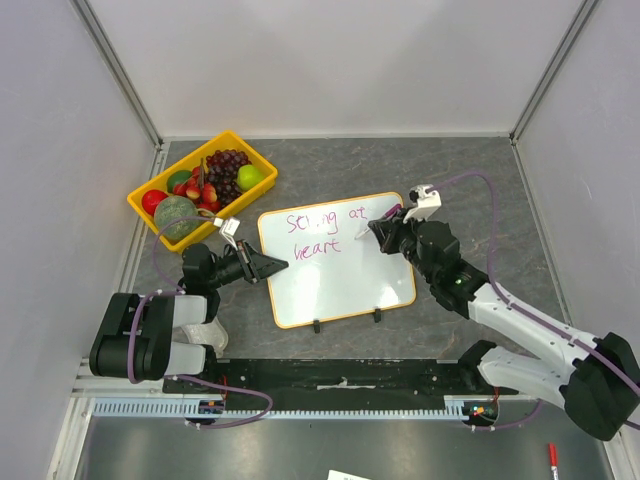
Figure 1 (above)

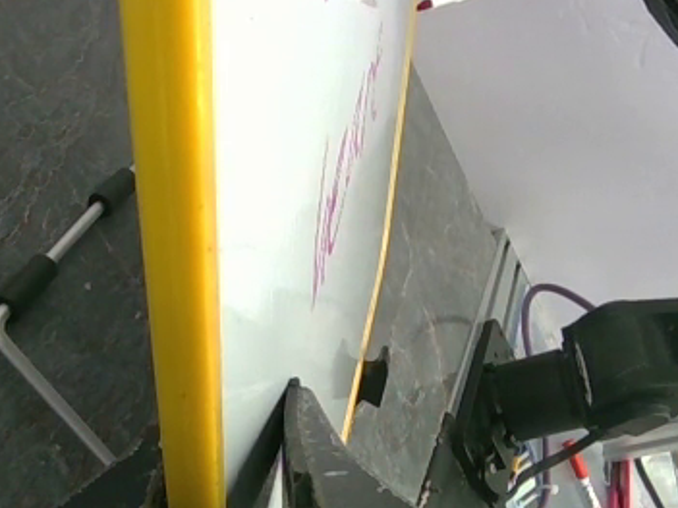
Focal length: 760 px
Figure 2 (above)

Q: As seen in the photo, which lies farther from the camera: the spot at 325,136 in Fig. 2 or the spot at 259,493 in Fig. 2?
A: spot at 325,136 in Fig. 2
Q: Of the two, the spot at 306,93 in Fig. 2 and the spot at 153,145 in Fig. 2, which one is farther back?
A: spot at 306,93 in Fig. 2
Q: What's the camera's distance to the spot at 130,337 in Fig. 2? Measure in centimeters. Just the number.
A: 28.1
